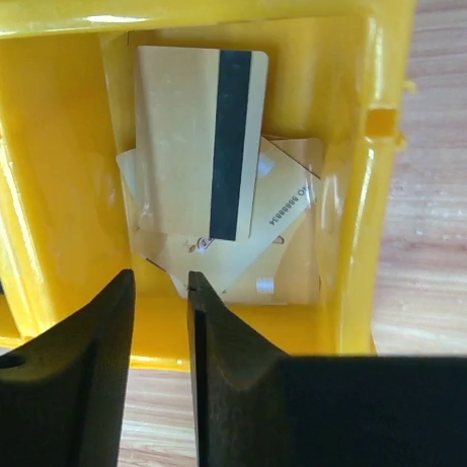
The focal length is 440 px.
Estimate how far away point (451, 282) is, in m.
0.203
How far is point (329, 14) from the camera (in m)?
0.099
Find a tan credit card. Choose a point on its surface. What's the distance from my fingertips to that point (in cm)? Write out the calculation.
Where the fingertips would meet: at (161, 281), depth ≈ 14.9 cm
Tan credit card: at (200, 84), depth ≈ 17.6 cm
Forward = object depth − fingertip depth = 17.6 − 14.9 = 2.7 cm
Right of the fingertips ≈ 1.4 cm
Down from the fingertips ≈ -7.6 cm
Total distance = √(forward² + right² + down²) = √(2.7² + 1.4² + (-7.6)²) = 8.2 cm
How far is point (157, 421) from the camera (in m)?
0.305
